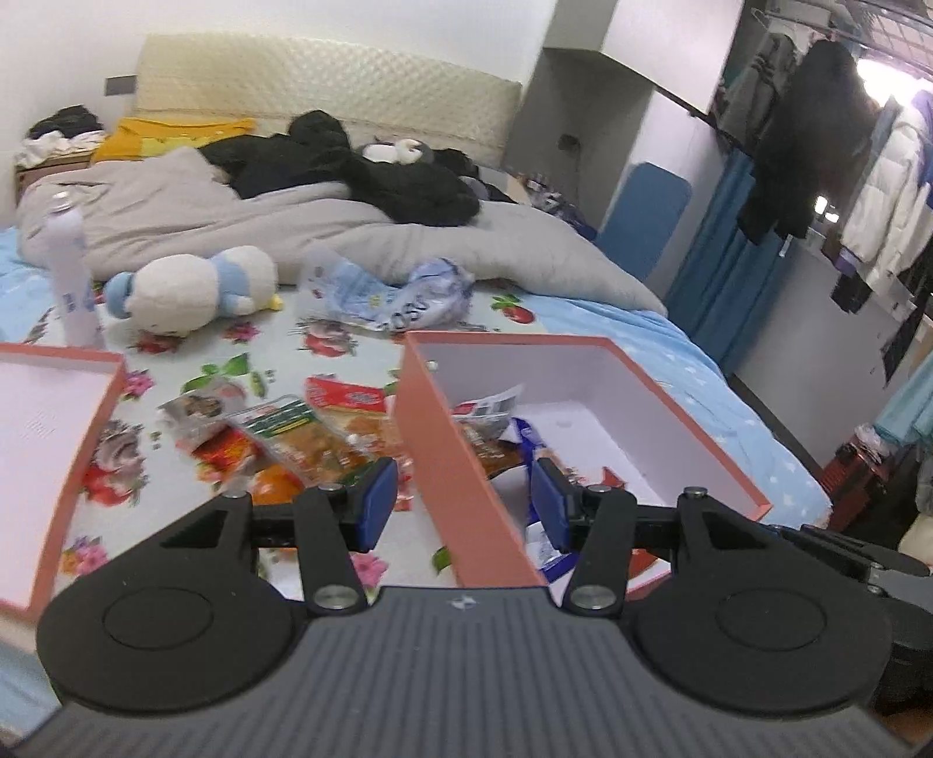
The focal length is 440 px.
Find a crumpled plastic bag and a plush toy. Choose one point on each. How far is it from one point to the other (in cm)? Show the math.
Crumpled plastic bag: pixel (403, 301), depth ≈ 66.6 cm
Plush toy: pixel (193, 289), depth ≈ 48.1 cm
Gap in the image plane ≈ 25.7 cm
Depth gap = 66.6 − 48.1 = 18.5 cm
Distance = √(gap in the image plane² + depth gap²) = √(25.7² + 18.5²) = 31.7 cm
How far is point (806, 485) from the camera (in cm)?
64.3
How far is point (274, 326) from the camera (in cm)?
61.1
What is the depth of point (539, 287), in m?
0.946
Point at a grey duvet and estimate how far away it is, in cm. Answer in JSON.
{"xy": [175, 216], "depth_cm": 68.3}
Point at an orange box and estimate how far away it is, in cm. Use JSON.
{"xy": [508, 340], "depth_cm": 54.6}
